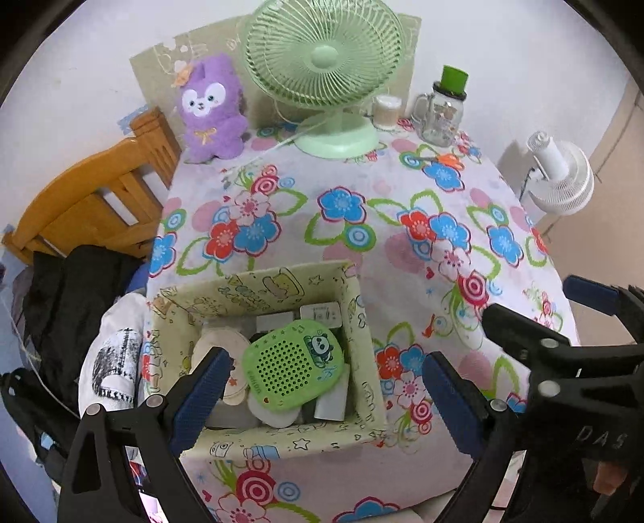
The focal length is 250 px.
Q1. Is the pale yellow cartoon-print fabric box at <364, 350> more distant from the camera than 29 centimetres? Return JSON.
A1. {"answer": false}

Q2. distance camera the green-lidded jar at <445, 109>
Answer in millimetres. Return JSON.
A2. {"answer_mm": 360}

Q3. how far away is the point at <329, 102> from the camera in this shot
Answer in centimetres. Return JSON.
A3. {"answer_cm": 30.1}

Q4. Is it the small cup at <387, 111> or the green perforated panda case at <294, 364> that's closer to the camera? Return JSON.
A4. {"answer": "green perforated panda case"}

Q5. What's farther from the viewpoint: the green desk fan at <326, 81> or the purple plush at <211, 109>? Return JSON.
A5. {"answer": "purple plush"}

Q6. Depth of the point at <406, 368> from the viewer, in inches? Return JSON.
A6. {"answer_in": 10.5}

